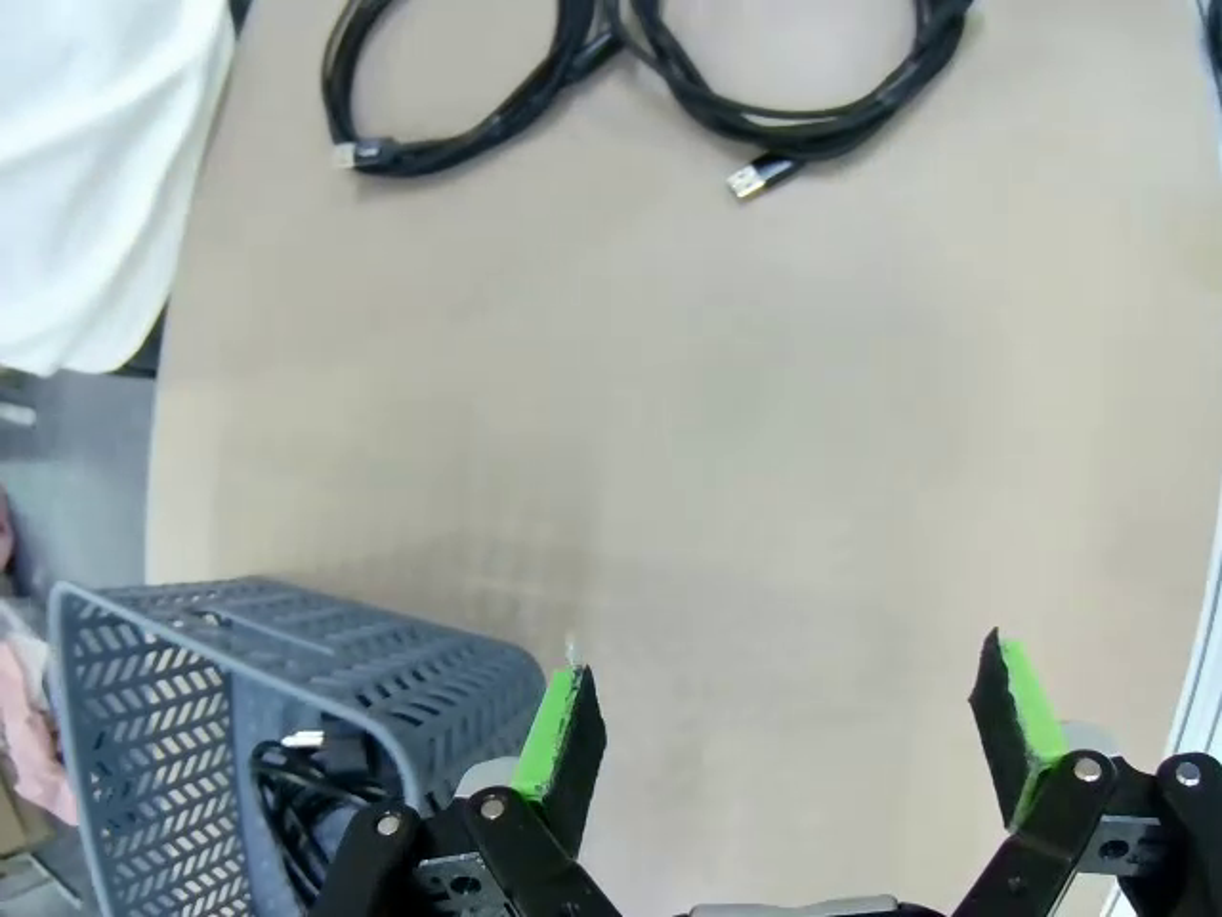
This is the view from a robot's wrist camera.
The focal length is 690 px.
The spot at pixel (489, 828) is 209 mm above the table.
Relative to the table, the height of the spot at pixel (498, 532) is 0 mm.
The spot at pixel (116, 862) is 111 mm above the table.
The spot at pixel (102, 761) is 107 mm above the table.
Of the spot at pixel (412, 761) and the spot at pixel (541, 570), the spot at pixel (412, 761) is higher.
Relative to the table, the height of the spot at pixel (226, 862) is 25 mm.
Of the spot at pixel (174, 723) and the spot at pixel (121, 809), the spot at pixel (174, 723) is lower.
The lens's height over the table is 288 mm.
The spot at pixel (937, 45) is 15 mm above the table.
